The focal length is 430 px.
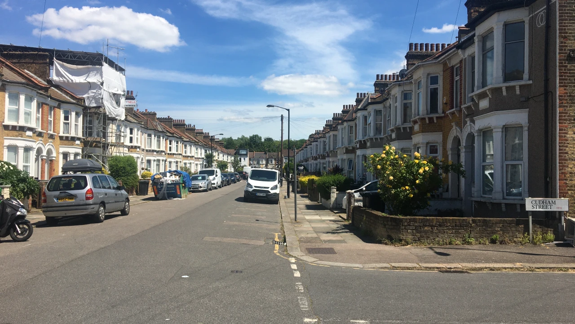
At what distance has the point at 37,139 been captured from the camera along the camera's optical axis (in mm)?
24062

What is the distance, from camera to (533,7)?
11.3 meters

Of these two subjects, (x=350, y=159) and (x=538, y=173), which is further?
(x=350, y=159)

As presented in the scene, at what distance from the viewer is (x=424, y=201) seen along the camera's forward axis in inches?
461

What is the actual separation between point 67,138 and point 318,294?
2597 centimetres

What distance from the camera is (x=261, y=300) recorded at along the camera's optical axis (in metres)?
5.99

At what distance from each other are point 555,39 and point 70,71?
3019 centimetres

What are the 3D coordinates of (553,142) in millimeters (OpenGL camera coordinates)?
(6602, 485, -10578)

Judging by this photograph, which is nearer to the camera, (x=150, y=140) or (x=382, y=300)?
(x=382, y=300)

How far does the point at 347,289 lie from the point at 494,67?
8486 mm

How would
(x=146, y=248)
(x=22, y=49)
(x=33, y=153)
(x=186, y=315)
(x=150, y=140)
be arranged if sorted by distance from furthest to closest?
(x=150, y=140)
(x=22, y=49)
(x=33, y=153)
(x=146, y=248)
(x=186, y=315)

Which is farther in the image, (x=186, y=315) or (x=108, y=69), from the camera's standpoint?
(x=108, y=69)

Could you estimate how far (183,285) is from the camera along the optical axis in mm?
6637

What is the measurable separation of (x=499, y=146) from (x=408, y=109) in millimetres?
9457

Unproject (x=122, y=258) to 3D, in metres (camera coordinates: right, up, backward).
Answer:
(-3.32, -1.94, -8.59)

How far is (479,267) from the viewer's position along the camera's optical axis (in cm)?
843

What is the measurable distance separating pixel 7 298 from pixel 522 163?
11.8m

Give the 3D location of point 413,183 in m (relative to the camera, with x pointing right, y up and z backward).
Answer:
(3.35, -0.57, -11.38)

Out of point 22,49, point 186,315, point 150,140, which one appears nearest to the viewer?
point 186,315

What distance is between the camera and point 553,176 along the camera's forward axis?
1060 cm

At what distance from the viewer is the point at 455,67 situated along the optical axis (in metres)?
16.0

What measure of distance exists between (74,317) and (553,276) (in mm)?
7893

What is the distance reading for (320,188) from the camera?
2338 cm
